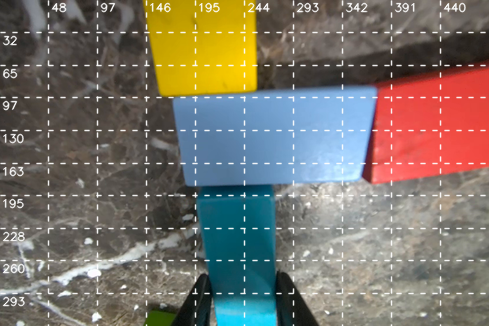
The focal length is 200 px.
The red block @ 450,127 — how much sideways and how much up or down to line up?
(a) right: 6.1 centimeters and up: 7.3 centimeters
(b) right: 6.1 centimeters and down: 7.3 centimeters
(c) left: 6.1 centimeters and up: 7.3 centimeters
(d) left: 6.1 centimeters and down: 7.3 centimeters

a

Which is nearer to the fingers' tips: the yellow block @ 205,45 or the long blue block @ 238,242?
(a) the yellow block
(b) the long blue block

b

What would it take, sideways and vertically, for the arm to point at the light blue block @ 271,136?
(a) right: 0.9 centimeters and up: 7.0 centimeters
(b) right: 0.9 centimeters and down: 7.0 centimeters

a

